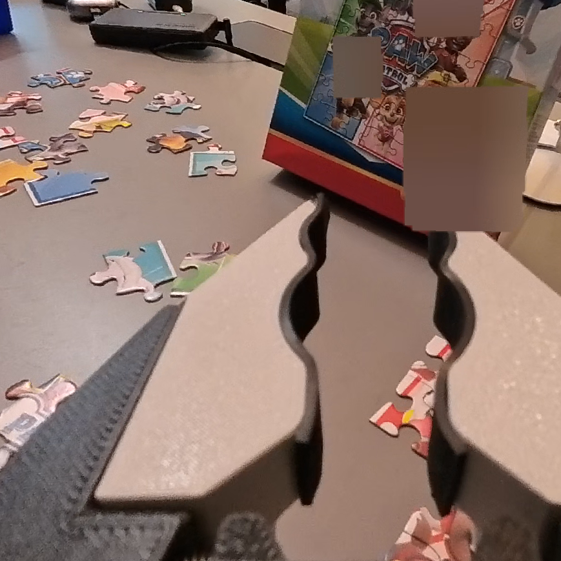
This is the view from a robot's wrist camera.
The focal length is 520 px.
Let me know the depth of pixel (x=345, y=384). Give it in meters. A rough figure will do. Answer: 0.25 meters, roughly.
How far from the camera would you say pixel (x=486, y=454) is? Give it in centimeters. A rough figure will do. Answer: About 7 centimeters from the camera.
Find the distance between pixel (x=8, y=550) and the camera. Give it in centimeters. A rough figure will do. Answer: It's about 7 centimeters away.
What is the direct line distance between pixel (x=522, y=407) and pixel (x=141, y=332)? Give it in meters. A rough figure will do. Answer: That's roughly 0.06 meters.
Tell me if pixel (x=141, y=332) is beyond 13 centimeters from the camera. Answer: No.
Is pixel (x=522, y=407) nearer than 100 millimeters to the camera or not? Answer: Yes.
